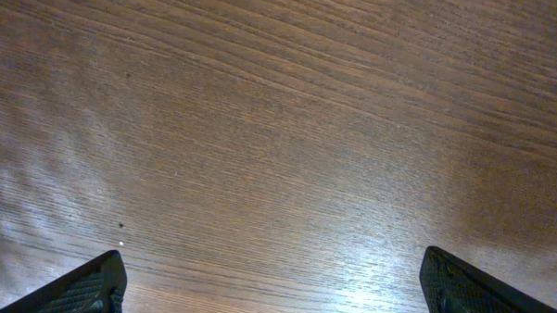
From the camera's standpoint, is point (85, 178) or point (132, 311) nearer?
point (85, 178)

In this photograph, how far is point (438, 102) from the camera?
0.585 ft

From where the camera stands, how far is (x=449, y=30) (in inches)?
6.46

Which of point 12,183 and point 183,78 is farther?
point 12,183

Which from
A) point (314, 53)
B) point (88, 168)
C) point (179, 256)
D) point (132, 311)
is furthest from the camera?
point (132, 311)

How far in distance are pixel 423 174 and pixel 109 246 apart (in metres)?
0.23

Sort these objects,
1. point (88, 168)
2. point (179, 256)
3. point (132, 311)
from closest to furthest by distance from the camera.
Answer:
point (88, 168) < point (179, 256) < point (132, 311)

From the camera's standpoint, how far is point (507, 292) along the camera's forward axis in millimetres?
69

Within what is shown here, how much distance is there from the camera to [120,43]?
168 mm

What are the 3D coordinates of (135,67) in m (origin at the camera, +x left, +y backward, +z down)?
(0.083, -0.173, -0.052)

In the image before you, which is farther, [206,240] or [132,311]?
[132,311]

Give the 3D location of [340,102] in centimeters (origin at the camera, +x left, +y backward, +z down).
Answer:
(-3.7, -17.9, -3.2)

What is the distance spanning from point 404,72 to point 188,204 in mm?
160

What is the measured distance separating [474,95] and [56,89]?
0.814ft

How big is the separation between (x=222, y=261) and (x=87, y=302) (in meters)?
0.15

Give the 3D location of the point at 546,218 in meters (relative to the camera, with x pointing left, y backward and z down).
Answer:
(-0.184, -0.206, 0.042)

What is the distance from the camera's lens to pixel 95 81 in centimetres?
17.6

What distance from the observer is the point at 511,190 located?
199mm

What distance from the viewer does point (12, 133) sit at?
0.19 metres

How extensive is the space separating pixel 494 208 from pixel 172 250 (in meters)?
0.23

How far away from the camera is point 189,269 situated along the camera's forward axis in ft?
0.74

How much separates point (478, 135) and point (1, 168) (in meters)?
0.31

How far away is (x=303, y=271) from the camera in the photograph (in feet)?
0.74
